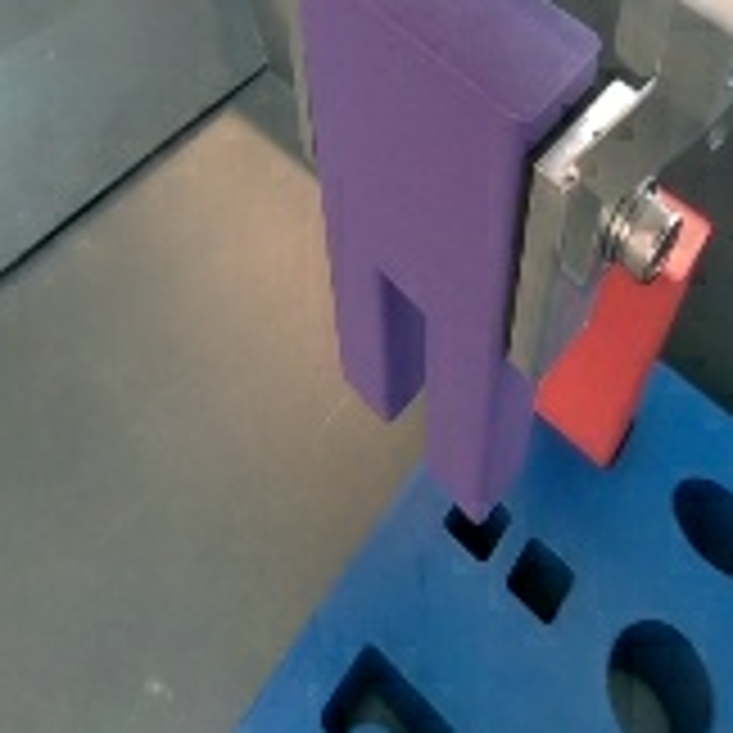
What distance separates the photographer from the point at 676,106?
9.5cm

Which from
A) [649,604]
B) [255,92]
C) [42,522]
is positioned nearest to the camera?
[649,604]

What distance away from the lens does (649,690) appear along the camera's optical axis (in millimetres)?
321

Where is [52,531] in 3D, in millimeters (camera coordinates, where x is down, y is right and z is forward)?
(62, -158, 362)

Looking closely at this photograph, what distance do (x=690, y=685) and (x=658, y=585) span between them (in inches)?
1.35

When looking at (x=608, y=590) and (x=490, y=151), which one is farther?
(x=608, y=590)

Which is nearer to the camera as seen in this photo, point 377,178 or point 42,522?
point 377,178

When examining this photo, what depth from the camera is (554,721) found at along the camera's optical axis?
27.1 cm

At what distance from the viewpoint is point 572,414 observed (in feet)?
1.03

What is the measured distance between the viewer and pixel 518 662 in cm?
28.1

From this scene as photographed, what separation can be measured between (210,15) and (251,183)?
0.341ft

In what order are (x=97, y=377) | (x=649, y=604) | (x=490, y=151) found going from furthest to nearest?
1. (x=97, y=377)
2. (x=649, y=604)
3. (x=490, y=151)

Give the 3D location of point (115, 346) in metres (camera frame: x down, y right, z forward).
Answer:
(-0.009, -0.143, 0.411)

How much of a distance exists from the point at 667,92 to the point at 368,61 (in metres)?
0.05

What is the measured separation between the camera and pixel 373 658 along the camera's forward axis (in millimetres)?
293

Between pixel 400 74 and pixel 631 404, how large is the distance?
21.4 cm

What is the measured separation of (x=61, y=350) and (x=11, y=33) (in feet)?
0.50

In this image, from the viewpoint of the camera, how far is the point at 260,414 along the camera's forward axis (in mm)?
391

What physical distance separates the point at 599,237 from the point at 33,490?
0.34m

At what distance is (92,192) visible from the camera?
0.46m

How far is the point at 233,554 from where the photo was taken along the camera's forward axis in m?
0.36

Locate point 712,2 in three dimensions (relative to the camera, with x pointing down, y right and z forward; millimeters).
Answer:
(-29, 37, 73)

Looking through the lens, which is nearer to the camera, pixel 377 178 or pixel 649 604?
pixel 377 178
